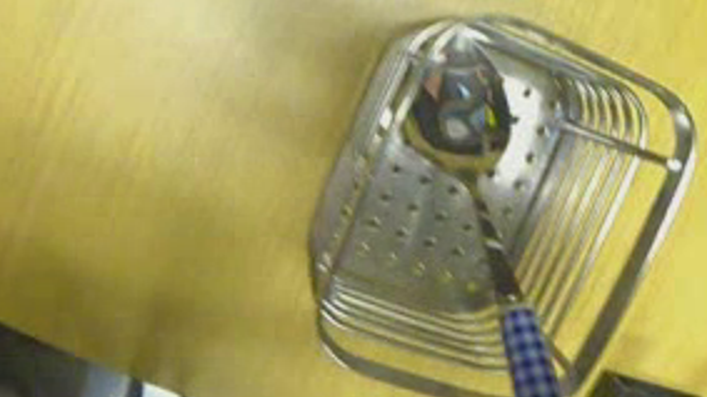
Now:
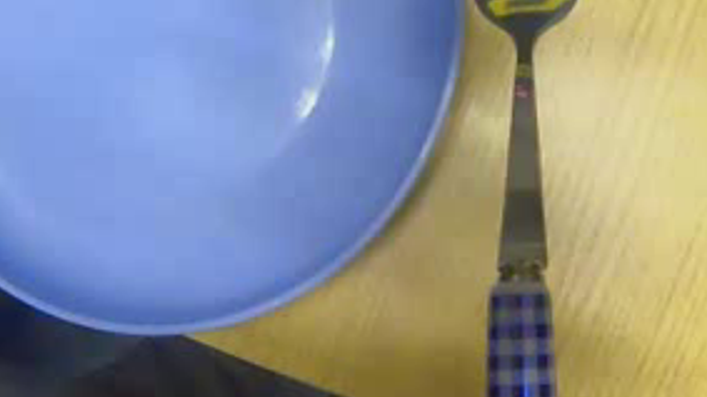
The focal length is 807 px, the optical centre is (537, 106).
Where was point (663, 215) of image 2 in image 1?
[94, 113]
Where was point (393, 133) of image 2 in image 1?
out of view
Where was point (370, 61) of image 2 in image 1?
out of view
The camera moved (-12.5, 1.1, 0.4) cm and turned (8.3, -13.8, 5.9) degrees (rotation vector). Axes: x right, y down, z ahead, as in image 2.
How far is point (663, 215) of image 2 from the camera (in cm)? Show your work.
Match in image 1: (94, 113)
Lens distortion: too large to triangulate
Estimated depth ≈ 26.1 cm
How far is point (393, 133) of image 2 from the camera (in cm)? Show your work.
Match in image 1: out of view, so can't triangulate
Estimated depth ≈ 24.2 cm
